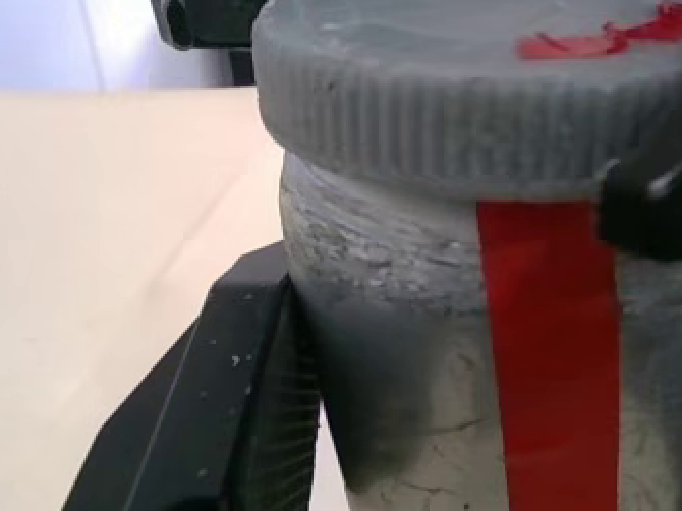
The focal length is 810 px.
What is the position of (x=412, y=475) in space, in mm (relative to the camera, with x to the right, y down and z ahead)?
(7, 20, 75)

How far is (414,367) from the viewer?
0.226 ft

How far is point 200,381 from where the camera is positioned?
0.069 meters

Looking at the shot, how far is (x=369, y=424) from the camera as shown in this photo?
7.7 centimetres

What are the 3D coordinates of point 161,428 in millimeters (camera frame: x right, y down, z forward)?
(-14, 14, 66)

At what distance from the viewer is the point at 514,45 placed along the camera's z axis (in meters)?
0.059

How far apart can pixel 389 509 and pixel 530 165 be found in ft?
0.132

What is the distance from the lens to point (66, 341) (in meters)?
0.405

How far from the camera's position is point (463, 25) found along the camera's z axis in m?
0.064

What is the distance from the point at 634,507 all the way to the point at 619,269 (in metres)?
0.025

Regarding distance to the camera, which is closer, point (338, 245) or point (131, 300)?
point (338, 245)

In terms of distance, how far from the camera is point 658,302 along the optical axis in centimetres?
6.1

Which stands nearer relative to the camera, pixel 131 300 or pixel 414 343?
pixel 414 343

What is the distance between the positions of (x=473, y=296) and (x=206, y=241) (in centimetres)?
42.9

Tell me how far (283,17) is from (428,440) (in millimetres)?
40

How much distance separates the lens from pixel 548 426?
0.218 ft

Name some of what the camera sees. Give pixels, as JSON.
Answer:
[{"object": "small clear cylindrical jar", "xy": [516, 432]}]
